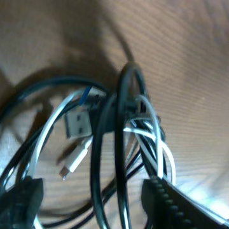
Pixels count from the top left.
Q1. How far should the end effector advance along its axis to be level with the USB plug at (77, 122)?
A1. 1.7 inches.

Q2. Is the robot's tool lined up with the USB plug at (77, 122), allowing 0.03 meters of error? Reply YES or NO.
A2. YES.

